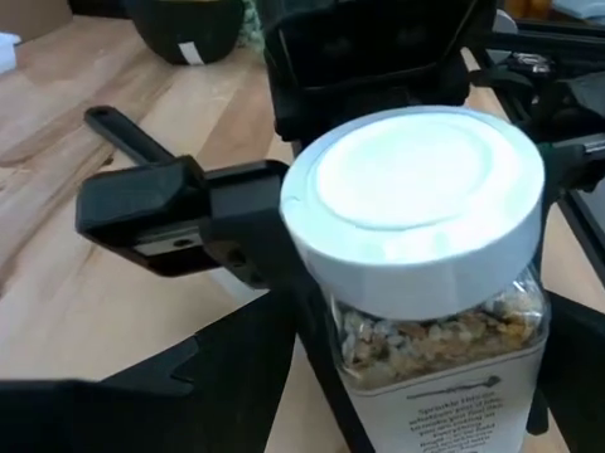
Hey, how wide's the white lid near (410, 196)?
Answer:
about 40 millimetres
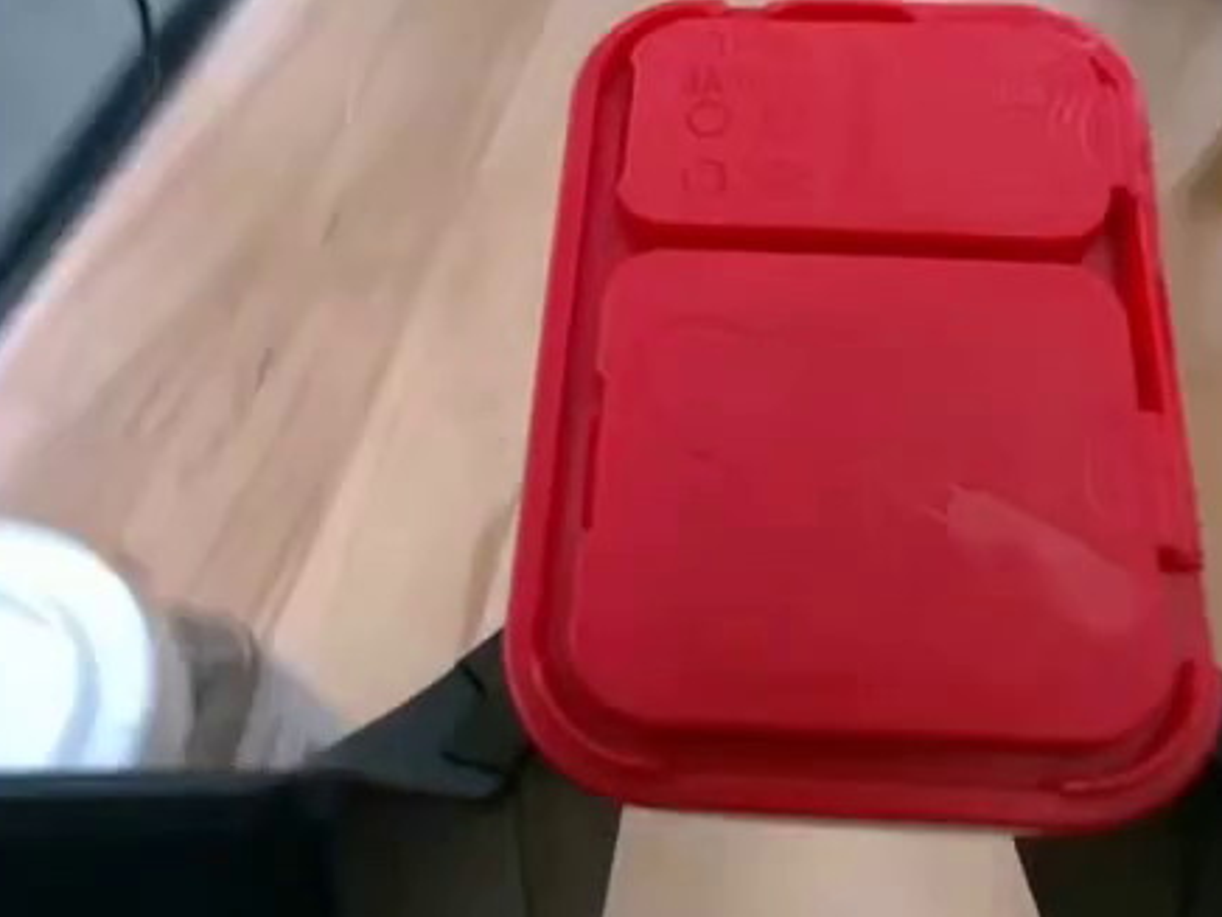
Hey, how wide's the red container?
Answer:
about 42 millimetres
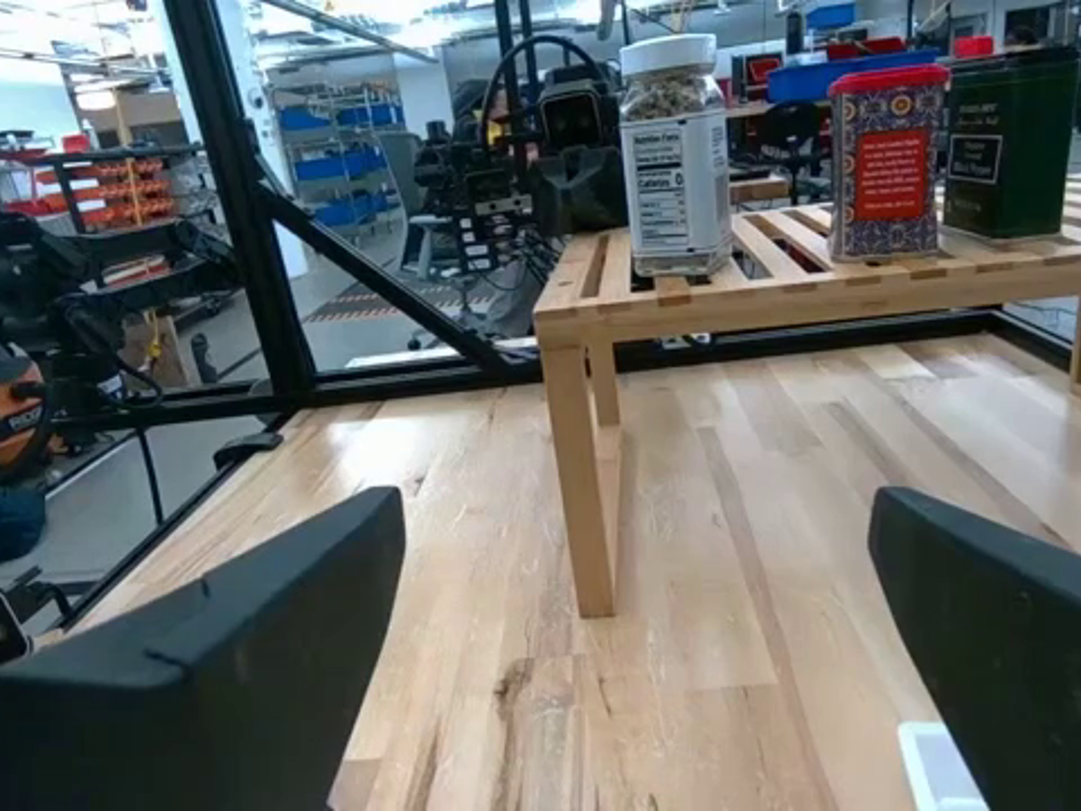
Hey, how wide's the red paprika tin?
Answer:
about 42 millimetres
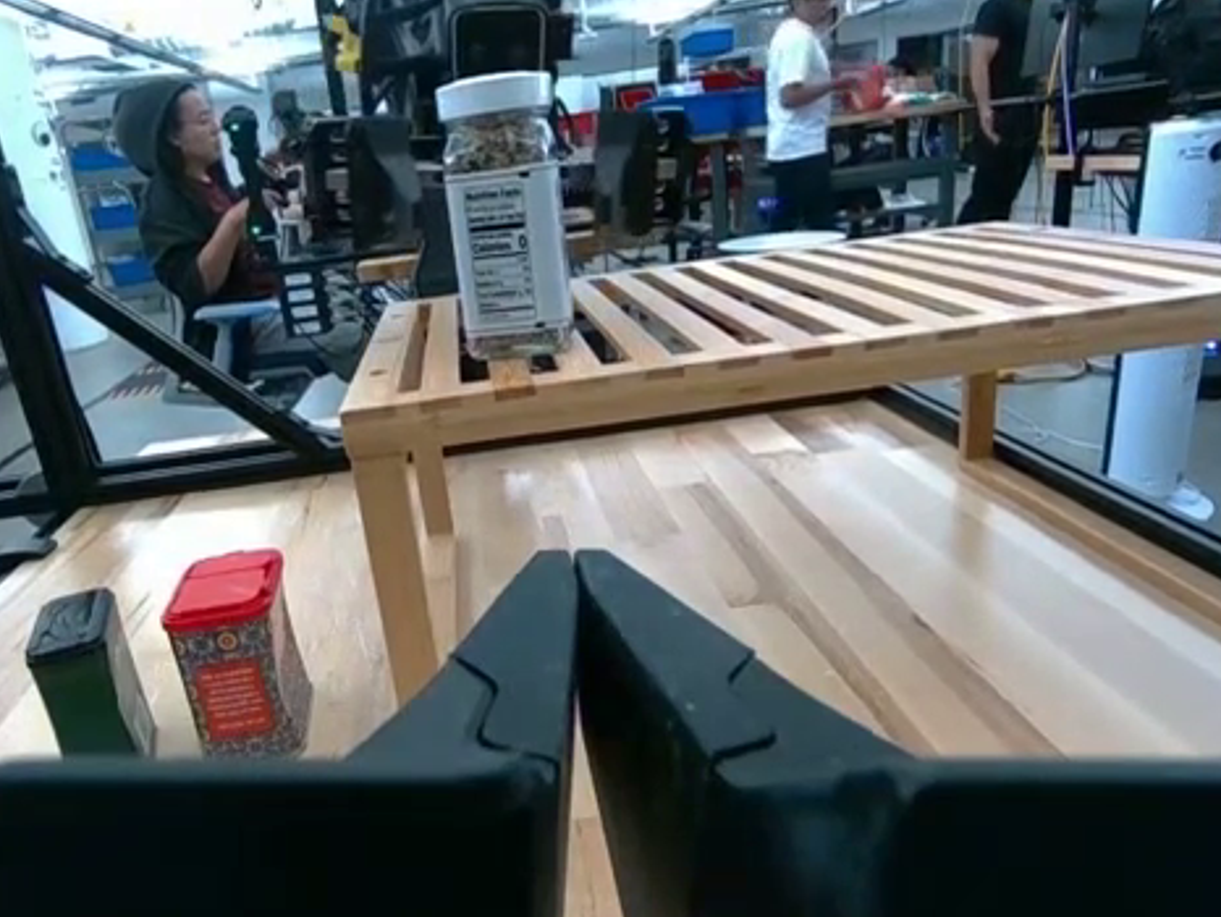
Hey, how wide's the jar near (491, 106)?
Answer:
about 46 millimetres
